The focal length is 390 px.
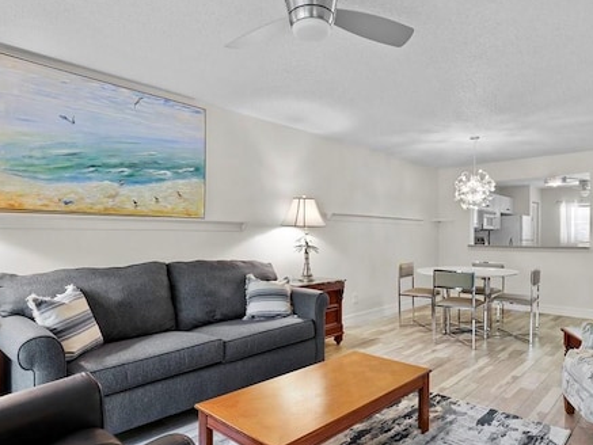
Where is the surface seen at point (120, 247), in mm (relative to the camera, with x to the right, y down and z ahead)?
(-1347, 203, 3277)

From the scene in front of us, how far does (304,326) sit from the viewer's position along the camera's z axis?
120 inches

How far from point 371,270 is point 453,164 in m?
2.33

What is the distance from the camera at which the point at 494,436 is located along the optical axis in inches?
81.7

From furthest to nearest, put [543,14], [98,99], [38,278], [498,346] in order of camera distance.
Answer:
1. [498,346]
2. [98,99]
3. [38,278]
4. [543,14]

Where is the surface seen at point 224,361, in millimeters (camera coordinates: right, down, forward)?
(-447, 897, 2581)

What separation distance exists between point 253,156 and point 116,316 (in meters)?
2.01

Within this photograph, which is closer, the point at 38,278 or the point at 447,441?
the point at 447,441

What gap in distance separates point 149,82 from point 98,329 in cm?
191

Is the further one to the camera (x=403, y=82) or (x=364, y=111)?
(x=364, y=111)

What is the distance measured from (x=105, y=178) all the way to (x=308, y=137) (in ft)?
7.21

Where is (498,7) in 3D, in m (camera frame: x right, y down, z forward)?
(1.04, -1.10, 1.95)

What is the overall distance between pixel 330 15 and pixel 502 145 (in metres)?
3.86

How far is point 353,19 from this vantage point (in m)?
1.84

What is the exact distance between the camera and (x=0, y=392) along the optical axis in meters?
2.38

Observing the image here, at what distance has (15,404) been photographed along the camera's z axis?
56.2 inches

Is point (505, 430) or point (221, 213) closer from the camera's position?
point (505, 430)

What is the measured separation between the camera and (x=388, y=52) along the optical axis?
254cm

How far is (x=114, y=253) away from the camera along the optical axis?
325 cm

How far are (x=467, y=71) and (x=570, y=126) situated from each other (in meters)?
2.04

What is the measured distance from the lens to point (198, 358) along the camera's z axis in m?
2.46

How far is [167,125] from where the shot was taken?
349 centimetres

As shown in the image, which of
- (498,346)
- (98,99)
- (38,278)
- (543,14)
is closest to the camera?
(543,14)
